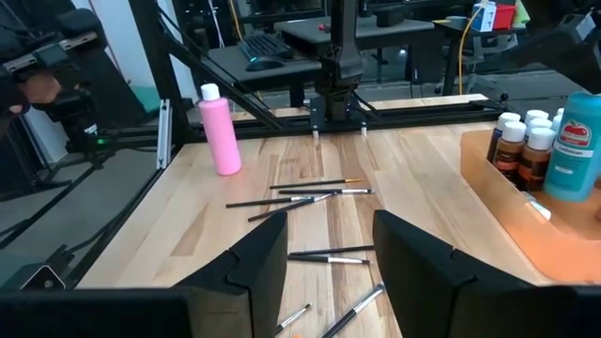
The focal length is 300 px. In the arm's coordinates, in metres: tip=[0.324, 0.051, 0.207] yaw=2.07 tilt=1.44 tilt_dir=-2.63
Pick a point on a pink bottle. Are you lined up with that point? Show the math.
Pink bottle: pixel (218, 123)
Going straight down, the gripper lands: below the picture
Offset right in the picture ≈ -0.172 m
Offset up in the picture ≈ 0.405 m
Picture right, in the arm's axes = (cos(yaw), sin(yaw)) = (cos(2.07), sin(2.07)) = (-0.479, 0.878)
Picture up, in the arm's axes = (-sin(yaw), cos(yaw)) = (-0.878, -0.479)
Move = offset right × picture right + offset up × picture up = -0.172 × (-0.479, 0.878) + 0.405 × (-0.878, -0.479) = (-0.273, -0.345) m
New position = tip + move = (0.324, 0.051) + (-0.273, -0.345) = (0.051, -0.294) m
Length of the move = √((-0.273)² + (-0.345)²) = 0.440 m
Lined up (within 0.02 m)? 0.440 ≥ 0.02, so no
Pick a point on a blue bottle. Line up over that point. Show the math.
Blue bottle: pixel (573, 172)
Going straight down, the gripper lands: below the picture
Offset right in the picture ≈ 0.300 m
Offset up in the picture ≈ 0.235 m
Picture right, in the arm's axes = (cos(yaw), sin(yaw)) = (cos(2.07), sin(2.07)) = (-0.479, 0.878)
Picture up, in the arm's axes = (-sin(yaw), cos(yaw)) = (-0.878, -0.479)
Move = offset right × picture right + offset up × picture up = 0.300 × (-0.479, 0.878) + 0.235 × (-0.878, -0.479) = (-0.350, 0.151) m
New position = tip + move = (0.324, 0.051) + (-0.350, 0.151) = (-0.026, 0.202) m
Length of the move = √((-0.350)² + 0.151²) = 0.381 m
Lined up before the move (within 0.02 m)? 0.381 ≥ 0.02, so no
